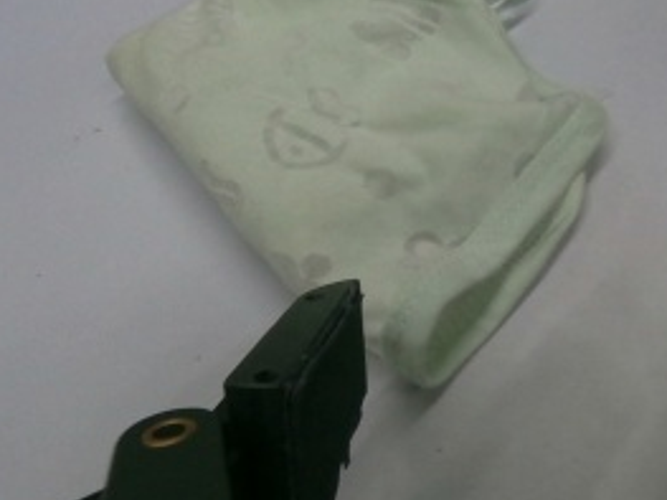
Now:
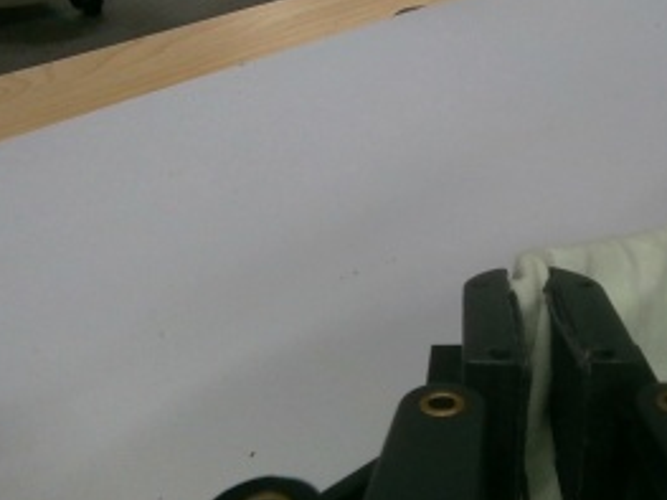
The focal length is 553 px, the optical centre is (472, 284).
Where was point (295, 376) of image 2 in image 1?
out of view
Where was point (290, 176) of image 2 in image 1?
[23, 28]
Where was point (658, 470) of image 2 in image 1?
on the gripper
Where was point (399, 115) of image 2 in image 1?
out of view
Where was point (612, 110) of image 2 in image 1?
out of view
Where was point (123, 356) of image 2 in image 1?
out of view
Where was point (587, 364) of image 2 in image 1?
on the gripper
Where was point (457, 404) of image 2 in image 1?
on the gripper
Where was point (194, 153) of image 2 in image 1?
out of view
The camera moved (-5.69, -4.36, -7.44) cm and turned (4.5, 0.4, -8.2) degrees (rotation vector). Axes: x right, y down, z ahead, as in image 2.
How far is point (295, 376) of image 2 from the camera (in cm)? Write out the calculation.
In image 1: out of view, so can't triangulate
Depth ≈ 21.4 cm
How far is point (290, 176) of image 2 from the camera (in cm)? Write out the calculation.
In image 1: (23, 28)
Lens distortion: small
With the camera's turn undone = (23, 28) rotated by (-4.5, -0.4, 8.2) degrees = (70, 19)
Shift in x = 70 - 290 = -220 px
Pixels from centre = 70 - 472 = -402 px
Depth = (focal length * move right - pixels from centre * move ahead) / shift = (553 * (-5.69) - (-402) * (-7.44)) / (-220) = (-3146.57 - 2990.88) / (-220) = -6137.45 / (-220) = 27.9 cm
